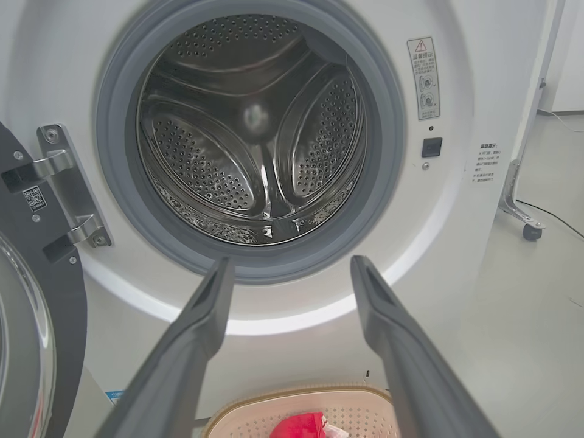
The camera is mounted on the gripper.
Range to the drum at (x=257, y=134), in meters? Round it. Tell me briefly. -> The depth of the drum at (x=257, y=134) is 0.60 m.
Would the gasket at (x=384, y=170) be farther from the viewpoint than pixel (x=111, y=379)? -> nope
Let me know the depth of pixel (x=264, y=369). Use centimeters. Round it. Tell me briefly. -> Looking through the camera, pixel (x=264, y=369) is about 44 cm away.
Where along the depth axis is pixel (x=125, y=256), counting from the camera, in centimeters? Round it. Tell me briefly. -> Pixel (x=125, y=256) appears at a camera distance of 34 cm.
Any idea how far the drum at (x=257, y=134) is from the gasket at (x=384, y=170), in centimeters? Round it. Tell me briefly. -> The distance separating the drum at (x=257, y=134) and the gasket at (x=384, y=170) is roughly 35 cm.
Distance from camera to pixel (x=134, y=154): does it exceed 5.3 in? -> yep
